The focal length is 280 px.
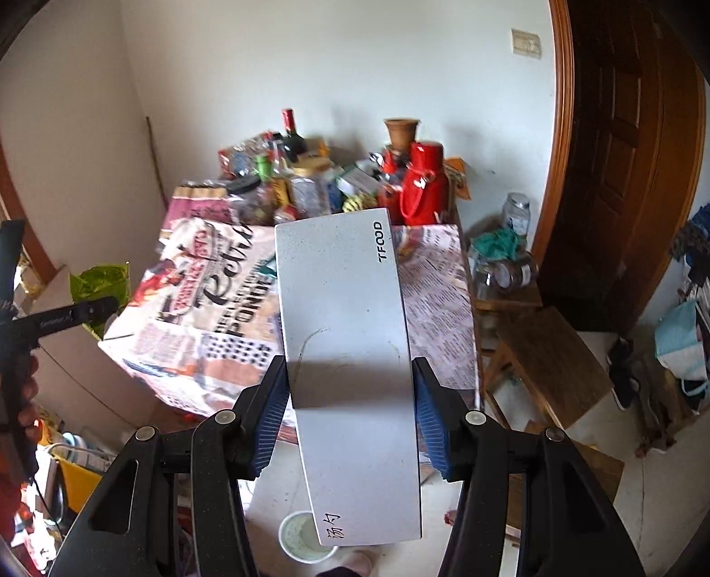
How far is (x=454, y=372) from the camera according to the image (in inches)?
13.82

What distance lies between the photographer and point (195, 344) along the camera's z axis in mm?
436

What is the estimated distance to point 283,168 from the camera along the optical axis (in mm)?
701

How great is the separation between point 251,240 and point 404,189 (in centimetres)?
39.0

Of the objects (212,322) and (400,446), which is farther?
(212,322)

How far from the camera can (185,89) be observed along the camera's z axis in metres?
0.72

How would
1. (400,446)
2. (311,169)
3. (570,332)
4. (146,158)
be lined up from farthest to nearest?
1. (146,158)
2. (570,332)
3. (311,169)
4. (400,446)

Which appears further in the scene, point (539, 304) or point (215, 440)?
point (539, 304)

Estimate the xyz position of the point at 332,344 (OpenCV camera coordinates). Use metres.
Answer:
(-0.009, 0.022, 0.106)

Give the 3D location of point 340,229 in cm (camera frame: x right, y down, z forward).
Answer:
(-0.6, -2.4, 11.0)

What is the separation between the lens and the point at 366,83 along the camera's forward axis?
2.230ft

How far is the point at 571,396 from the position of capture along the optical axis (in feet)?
1.73

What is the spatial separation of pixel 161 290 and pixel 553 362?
3.461 feet

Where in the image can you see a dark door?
(627, 154)

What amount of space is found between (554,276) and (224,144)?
1948mm

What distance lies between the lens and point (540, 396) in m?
0.56

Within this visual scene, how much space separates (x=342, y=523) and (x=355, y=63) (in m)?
0.95

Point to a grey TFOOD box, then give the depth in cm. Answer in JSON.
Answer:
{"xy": [346, 339], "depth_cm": 10.6}

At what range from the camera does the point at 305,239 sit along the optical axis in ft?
0.36
